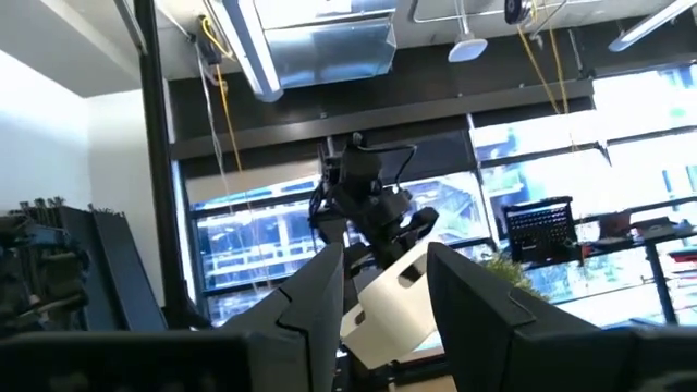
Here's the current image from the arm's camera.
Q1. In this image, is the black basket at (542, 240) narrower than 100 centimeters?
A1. Yes

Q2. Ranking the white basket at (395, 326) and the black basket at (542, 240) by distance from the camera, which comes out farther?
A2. The black basket

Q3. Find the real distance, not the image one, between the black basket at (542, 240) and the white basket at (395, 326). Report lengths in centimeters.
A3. 257.7 centimeters

